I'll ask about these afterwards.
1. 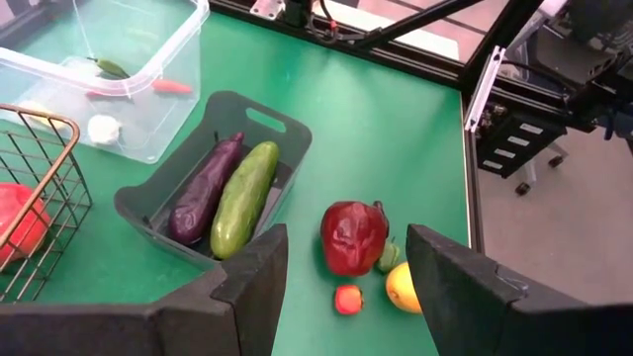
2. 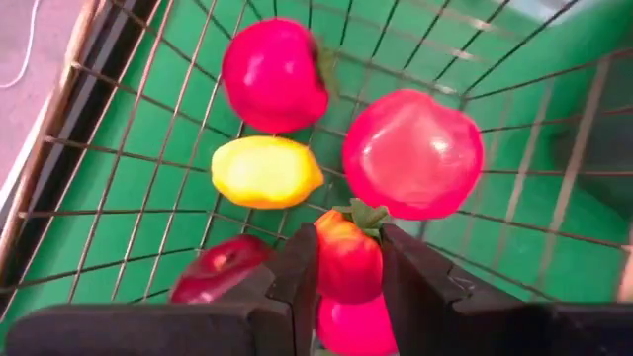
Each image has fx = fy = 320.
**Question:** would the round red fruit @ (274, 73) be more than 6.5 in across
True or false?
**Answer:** False.

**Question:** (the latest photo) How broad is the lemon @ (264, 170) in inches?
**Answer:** About 1.8 in.

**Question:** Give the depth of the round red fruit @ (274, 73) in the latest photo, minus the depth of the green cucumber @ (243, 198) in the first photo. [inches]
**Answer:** -7.6 in.

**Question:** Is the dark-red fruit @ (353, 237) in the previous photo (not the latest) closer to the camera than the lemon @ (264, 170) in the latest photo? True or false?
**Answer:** False.

